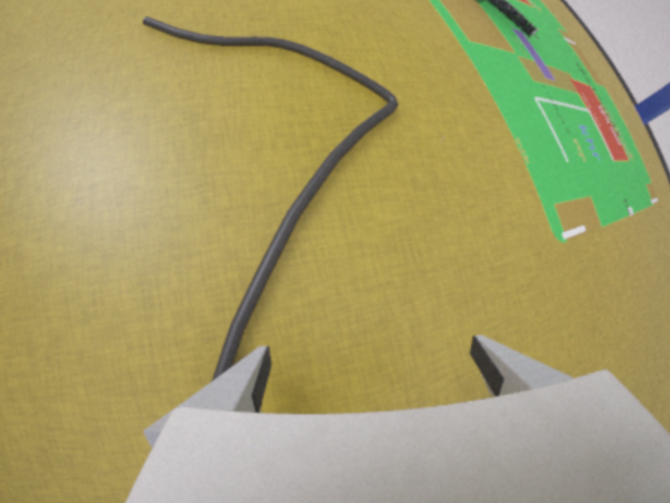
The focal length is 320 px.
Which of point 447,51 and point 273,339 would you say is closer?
point 273,339

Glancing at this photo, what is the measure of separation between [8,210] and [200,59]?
0.384 feet

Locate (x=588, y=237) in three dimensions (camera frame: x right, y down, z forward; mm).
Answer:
(174, -10, 175)

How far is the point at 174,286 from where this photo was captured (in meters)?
0.11

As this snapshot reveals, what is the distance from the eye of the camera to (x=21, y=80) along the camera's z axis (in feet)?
0.34

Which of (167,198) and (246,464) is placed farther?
(167,198)

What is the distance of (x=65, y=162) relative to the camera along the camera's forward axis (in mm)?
103

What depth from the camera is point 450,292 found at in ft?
0.44

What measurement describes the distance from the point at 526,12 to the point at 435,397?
1.366 ft

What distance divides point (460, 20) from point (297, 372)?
0.28m

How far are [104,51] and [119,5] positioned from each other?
0.161 ft

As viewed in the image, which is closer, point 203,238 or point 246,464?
point 246,464

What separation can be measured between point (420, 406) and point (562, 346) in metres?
0.10

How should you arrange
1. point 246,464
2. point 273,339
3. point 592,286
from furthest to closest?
point 592,286, point 273,339, point 246,464

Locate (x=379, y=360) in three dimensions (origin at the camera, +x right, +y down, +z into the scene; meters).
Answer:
(0.017, 0.042, 0.119)

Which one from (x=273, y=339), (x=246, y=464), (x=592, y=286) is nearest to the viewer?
(x=246, y=464)

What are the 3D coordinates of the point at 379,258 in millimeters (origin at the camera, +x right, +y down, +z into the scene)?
(18, 3, 129)

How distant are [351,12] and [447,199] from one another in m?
0.14

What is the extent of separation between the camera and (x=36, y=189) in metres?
0.10

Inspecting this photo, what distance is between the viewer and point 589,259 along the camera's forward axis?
17.0 centimetres

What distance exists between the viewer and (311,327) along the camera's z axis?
0.378ft

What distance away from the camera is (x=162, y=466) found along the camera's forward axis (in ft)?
0.09

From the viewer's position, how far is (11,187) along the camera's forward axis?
92 millimetres
